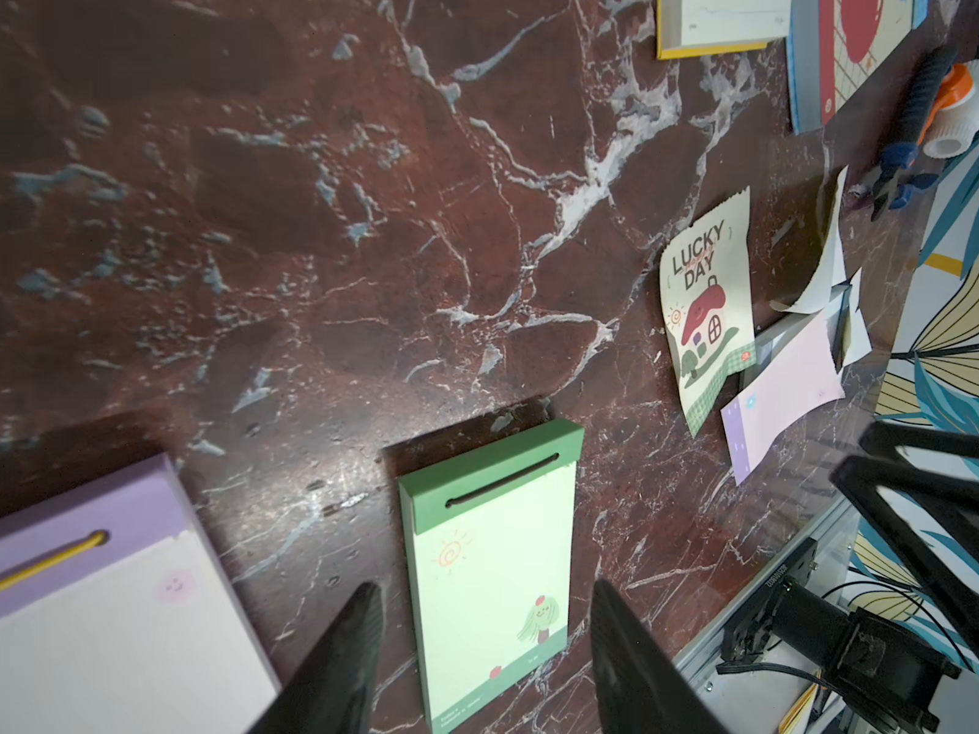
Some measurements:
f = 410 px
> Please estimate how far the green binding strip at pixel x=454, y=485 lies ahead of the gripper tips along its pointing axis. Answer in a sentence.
Along the tool axis, the green binding strip at pixel x=454, y=485 sits beyond the tool tip by 67 millimetres.
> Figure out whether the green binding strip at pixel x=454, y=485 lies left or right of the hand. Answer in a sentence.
Relative to the gripper, the green binding strip at pixel x=454, y=485 is on the left.
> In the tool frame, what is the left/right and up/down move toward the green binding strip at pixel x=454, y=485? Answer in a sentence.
Aligning the claw with the green binding strip at pixel x=454, y=485 in the gripper frame takes 12 millimetres to the left and 29 millimetres down.
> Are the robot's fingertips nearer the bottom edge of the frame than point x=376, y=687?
No.
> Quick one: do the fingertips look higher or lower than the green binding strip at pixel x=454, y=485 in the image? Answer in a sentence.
The fingertips are lower in the image.
